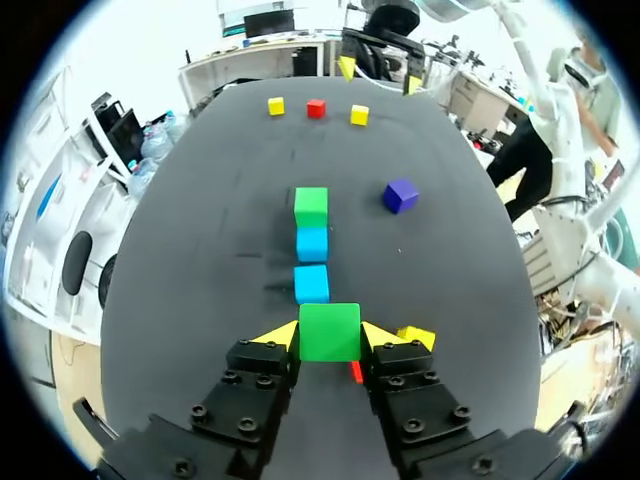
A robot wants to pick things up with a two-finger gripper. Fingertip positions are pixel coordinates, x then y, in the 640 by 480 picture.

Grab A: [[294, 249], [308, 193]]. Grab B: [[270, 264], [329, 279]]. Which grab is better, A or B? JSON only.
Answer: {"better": "A", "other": "misses"}

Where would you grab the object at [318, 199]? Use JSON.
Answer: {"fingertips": [[287, 228], [337, 227]]}

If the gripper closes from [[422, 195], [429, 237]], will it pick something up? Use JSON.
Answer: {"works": false, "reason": "misses"}

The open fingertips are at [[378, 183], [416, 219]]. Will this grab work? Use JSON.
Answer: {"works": true}

